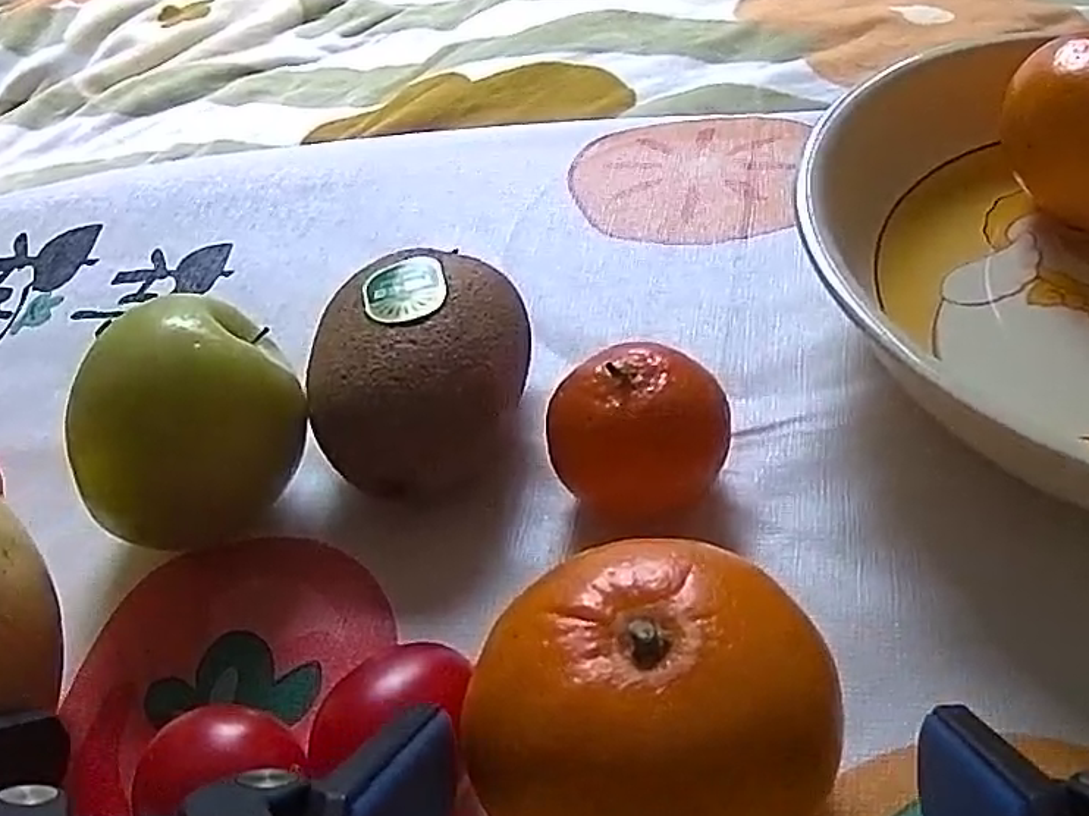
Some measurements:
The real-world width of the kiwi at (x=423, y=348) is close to 5 centimetres.
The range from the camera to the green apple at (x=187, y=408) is 21 centimetres.
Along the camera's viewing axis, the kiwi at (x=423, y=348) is 22 centimetres out.
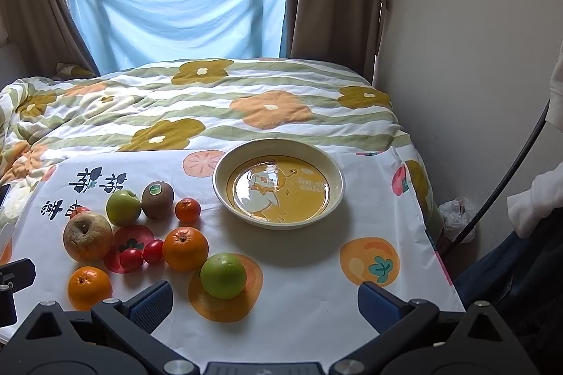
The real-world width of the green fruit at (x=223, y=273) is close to 5 centimetres.
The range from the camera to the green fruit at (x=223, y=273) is 32 centimetres.
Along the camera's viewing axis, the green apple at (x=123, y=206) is 38 centimetres out.
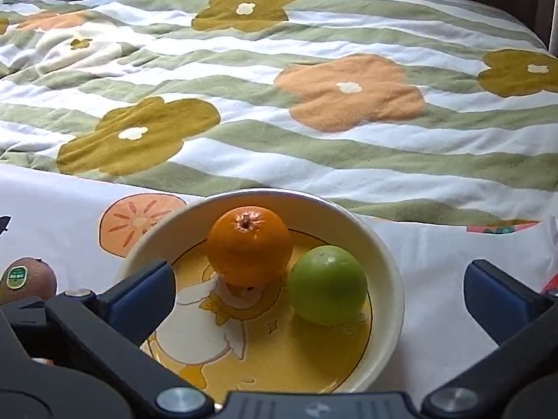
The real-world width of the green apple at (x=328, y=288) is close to 5 centimetres.
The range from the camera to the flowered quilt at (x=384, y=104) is 85 centimetres.
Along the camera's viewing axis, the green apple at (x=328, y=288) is 29 centimetres out.
